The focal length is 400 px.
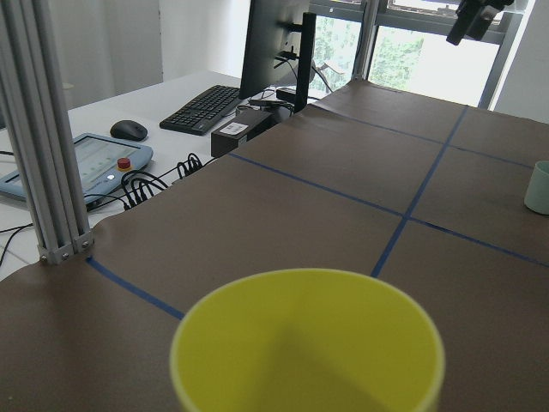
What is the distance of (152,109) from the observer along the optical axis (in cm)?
132.6

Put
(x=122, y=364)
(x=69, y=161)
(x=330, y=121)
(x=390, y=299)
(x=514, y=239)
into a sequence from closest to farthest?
(x=390, y=299) < (x=122, y=364) < (x=69, y=161) < (x=514, y=239) < (x=330, y=121)

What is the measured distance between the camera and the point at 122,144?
103.9cm

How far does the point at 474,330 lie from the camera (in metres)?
0.512

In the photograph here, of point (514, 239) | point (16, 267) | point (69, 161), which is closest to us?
point (69, 161)

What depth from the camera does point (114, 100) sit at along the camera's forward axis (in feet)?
4.502

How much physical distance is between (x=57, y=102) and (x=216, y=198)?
319 millimetres

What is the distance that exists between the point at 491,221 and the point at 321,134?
451mm

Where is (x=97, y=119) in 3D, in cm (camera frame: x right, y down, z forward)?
(-54.3, -27.0, 122.1)

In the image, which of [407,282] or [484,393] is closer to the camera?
[484,393]

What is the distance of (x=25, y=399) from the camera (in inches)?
15.34

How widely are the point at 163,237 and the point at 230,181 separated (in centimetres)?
20.6

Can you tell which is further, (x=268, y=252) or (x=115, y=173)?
(x=115, y=173)

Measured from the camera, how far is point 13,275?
525 millimetres

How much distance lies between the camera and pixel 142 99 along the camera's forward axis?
140.8 cm

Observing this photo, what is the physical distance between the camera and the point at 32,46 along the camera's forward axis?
0.416m

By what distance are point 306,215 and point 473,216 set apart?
0.317 m

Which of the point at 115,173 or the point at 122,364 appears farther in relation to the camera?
the point at 115,173

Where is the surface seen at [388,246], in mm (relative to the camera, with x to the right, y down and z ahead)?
(184, 63, 645)

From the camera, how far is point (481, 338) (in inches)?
19.70

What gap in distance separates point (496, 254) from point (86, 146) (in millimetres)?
952

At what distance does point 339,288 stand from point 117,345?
38.1 cm

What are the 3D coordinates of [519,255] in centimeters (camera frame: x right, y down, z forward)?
(40.2, 7.8, 65.2)
